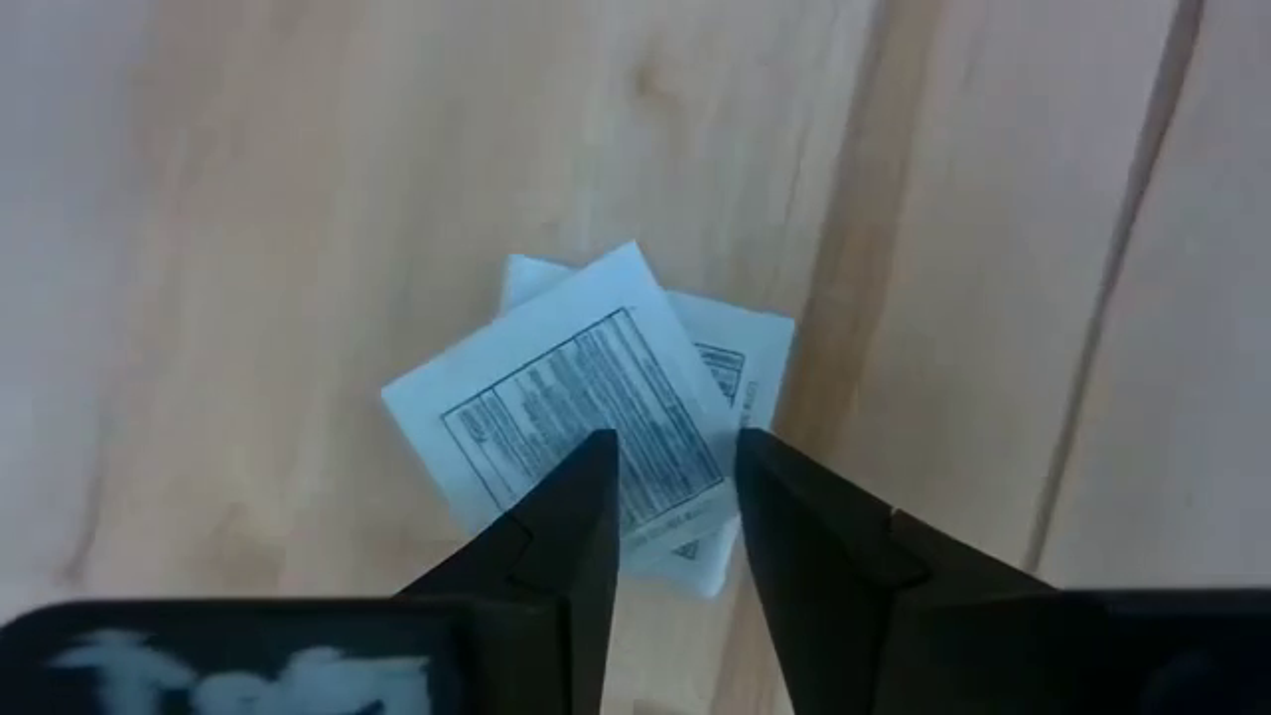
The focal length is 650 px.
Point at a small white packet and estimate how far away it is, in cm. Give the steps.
Pixel: (580, 366)
Endpoints: (455, 512), (704, 367)
Size in the image = sqrt((704 - 455)^2 + (512 - 367)^2) = 288 px
Actual size ≈ 5.1 cm
Distance = focal length * actual size / size in the image = 650 * 5.1 / 288 = 11.5 cm
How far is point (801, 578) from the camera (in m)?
0.079
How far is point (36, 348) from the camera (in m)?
0.129
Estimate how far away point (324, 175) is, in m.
0.116
